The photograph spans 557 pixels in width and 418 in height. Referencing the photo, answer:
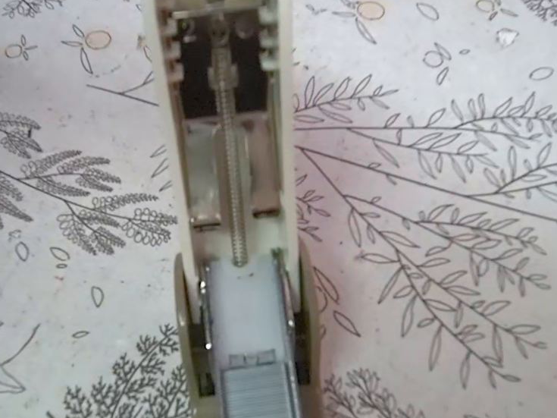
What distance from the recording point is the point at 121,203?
0.445ft

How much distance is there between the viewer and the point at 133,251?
0.420 ft

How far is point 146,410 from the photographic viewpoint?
0.108 m

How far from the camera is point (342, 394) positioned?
0.365 feet

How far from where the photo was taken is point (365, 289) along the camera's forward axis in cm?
12.5

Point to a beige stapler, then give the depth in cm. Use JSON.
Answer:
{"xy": [245, 300], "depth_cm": 9.9}

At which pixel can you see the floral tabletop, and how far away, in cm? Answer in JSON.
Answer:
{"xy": [533, 64], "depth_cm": 16.4}

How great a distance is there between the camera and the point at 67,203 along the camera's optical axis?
135 millimetres

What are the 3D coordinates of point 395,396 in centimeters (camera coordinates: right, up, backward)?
(2.5, -3.9, -11.2)

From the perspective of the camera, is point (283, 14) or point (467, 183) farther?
point (467, 183)

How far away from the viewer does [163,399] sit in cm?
10.9

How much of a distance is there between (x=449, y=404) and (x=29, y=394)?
0.308 ft

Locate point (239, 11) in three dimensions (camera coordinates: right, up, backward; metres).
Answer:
(-0.007, 0.028, -0.081)

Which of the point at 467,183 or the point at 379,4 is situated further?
the point at 379,4

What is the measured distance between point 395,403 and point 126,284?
0.068 meters

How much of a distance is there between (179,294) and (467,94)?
0.104 metres

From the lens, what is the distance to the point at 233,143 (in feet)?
0.303

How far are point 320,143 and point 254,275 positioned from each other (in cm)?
5.8

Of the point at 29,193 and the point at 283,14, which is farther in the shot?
the point at 29,193
